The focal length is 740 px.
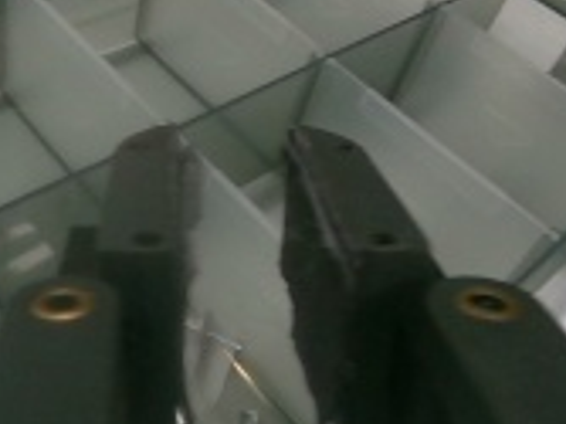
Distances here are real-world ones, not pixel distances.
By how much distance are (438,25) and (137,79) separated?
84 millimetres

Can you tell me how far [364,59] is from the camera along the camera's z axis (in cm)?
18.8

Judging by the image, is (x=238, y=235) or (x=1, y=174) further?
(x=1, y=174)

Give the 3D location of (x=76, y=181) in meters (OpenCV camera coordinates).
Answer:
(-0.036, -0.005, 0.124)

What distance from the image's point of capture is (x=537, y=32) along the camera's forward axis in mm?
238

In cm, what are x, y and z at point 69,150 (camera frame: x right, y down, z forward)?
(-5.2, -1.5, 17.3)

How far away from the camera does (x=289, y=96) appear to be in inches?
6.71

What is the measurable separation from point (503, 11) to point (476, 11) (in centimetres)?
2.2

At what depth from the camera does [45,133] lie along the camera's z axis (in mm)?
178

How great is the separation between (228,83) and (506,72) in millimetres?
71

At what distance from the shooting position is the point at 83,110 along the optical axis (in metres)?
0.16

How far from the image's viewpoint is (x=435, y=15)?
0.20 metres

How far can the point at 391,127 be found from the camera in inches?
6.58

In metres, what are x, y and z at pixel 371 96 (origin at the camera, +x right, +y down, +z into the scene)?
(0.019, -0.026, 0.167)

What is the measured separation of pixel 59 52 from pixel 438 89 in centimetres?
10.9

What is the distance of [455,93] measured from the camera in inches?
8.27

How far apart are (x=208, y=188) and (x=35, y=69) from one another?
0.06m

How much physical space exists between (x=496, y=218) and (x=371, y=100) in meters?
0.04

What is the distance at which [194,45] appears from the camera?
0.20m
